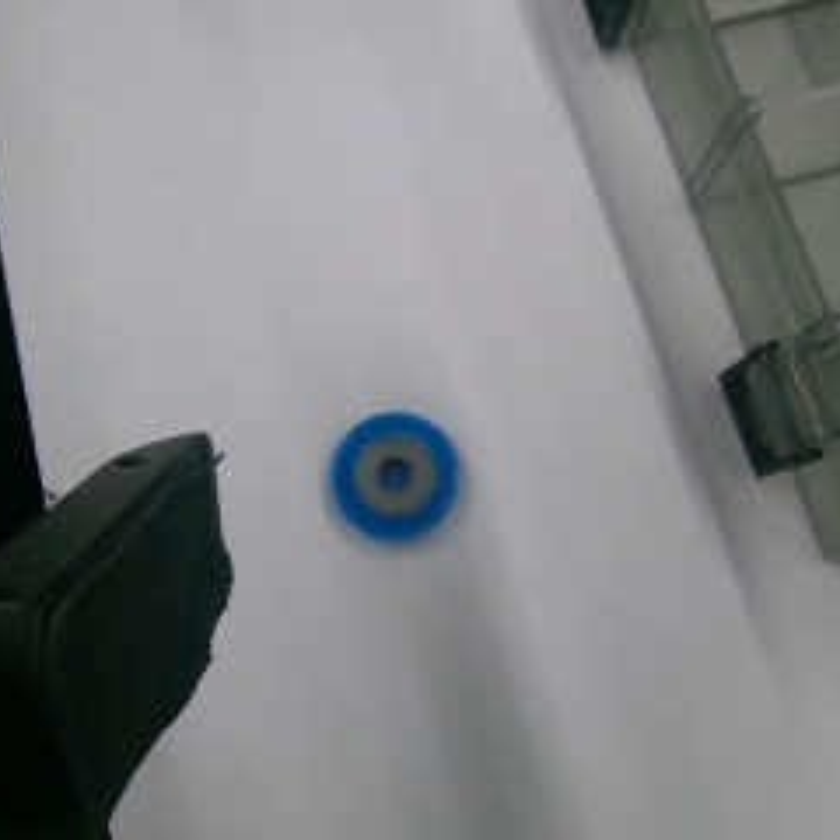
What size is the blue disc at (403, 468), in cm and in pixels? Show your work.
Actual size ≈ 2.9 cm
Endpoints: (349, 524), (440, 432)
Size in the image = √((440 - 349)² + (524 - 432)²) = 129 px
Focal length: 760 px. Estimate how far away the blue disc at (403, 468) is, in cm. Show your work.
Depth = focal length · actual size / size in the image = 760 · 2.9 / 129 = 17.1 cm
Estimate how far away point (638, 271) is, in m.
0.192
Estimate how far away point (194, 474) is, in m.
0.083
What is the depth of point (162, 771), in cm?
16.4
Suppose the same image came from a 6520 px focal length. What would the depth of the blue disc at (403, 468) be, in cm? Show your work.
Depth = focal length · actual size / size in the image = 6520 · 2.9 / 129 = 146.6 cm
